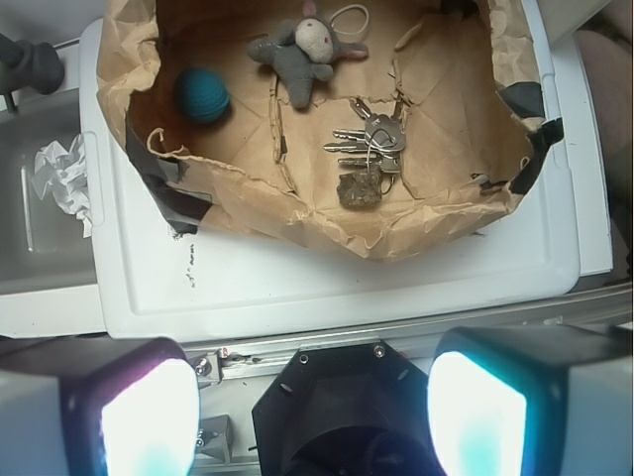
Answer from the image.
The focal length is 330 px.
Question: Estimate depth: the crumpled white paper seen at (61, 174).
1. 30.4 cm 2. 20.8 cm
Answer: 1.

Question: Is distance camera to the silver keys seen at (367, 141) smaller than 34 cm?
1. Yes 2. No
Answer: 1.

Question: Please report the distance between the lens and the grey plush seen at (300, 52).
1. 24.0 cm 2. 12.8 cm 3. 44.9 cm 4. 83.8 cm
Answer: 1.

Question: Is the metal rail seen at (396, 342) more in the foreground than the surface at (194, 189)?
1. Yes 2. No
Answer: 2.

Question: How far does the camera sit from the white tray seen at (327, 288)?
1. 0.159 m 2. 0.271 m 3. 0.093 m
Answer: 2.

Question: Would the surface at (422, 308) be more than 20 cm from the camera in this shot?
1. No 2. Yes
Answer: 2.

